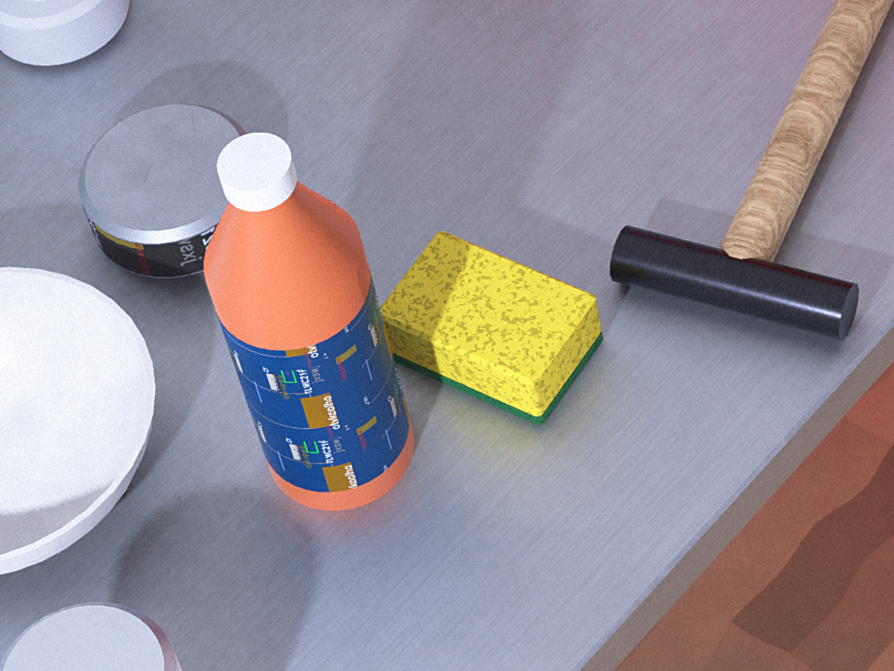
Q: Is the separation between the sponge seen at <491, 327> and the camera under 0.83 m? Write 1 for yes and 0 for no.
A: 0
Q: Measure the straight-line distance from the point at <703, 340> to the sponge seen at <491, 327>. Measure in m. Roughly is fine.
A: About 0.1 m.
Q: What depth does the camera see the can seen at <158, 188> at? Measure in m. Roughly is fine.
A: That's 1.5 m.
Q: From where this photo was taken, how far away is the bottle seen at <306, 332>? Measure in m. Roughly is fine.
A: The camera is 1.3 m from the bottle seen at <306, 332>.
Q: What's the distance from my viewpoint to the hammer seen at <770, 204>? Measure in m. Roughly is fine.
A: About 1.4 m.
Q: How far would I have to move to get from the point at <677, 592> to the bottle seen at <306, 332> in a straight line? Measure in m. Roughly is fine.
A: It's about 0.2 m.
